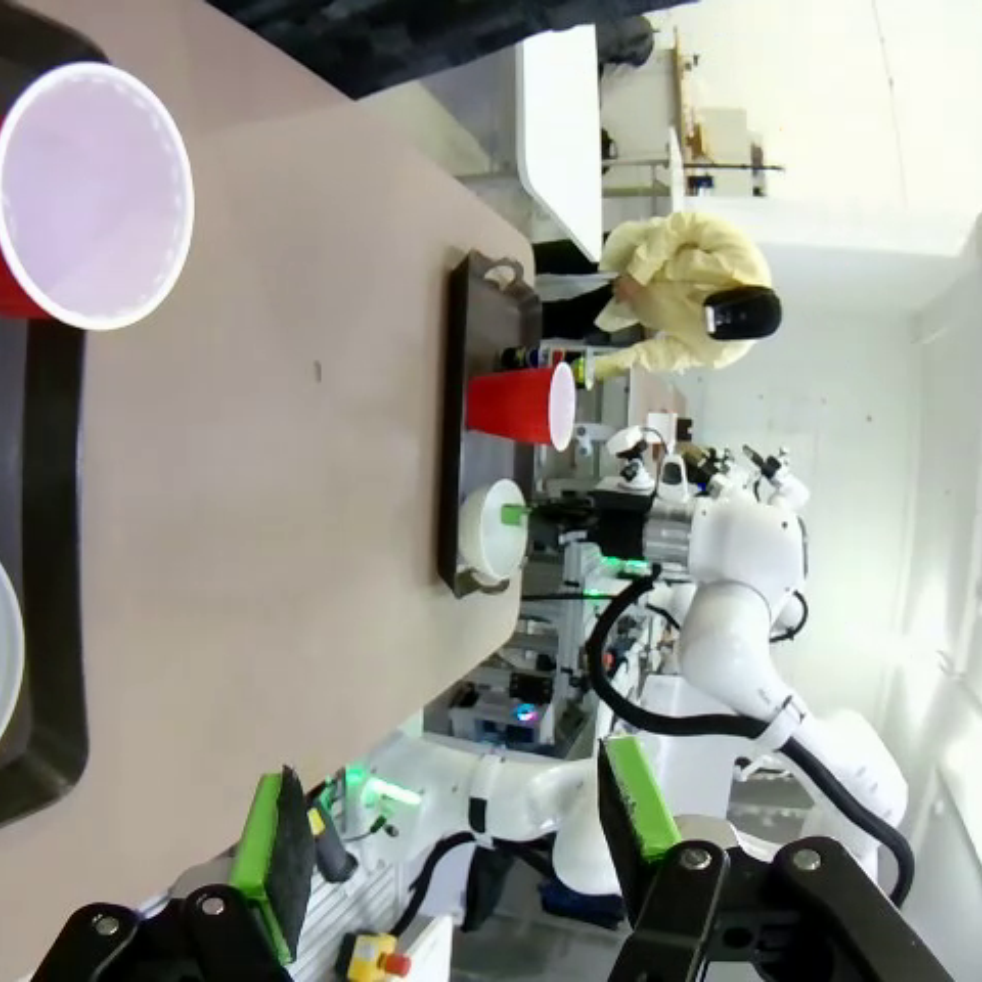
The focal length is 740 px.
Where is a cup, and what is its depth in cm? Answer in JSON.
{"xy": [526, 404], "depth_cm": 79.5}
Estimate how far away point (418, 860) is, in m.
1.010
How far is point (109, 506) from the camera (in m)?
0.390
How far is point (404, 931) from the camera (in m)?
1.085
